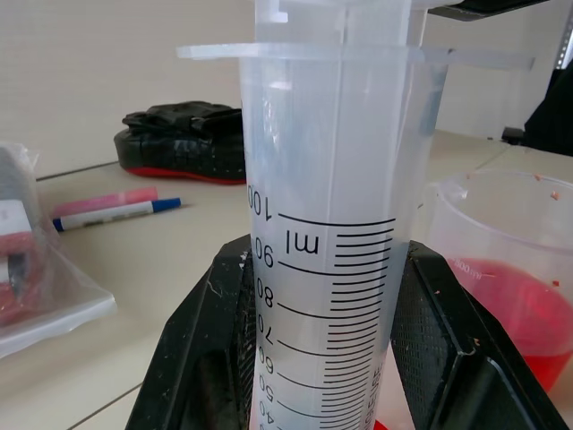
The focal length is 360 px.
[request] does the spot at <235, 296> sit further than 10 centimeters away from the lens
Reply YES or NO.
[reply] NO
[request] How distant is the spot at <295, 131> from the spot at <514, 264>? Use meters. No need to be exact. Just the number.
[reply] 0.14
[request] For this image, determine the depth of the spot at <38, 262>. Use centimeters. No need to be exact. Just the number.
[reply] 25
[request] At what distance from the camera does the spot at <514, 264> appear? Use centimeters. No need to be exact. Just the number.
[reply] 15
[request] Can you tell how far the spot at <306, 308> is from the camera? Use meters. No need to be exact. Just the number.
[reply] 0.07
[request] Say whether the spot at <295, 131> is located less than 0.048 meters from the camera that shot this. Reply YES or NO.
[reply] NO
